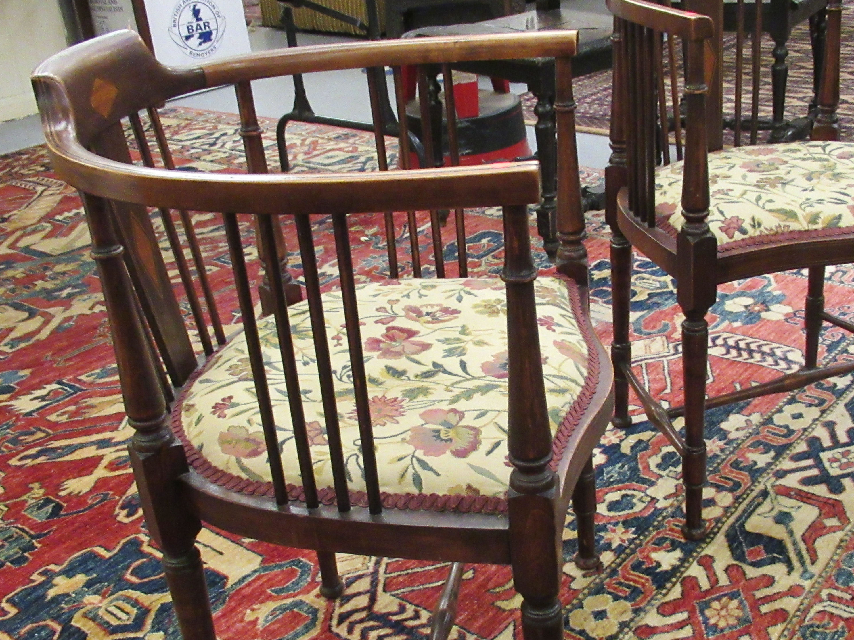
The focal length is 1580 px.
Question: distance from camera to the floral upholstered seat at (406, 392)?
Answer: approximately 151.9 cm

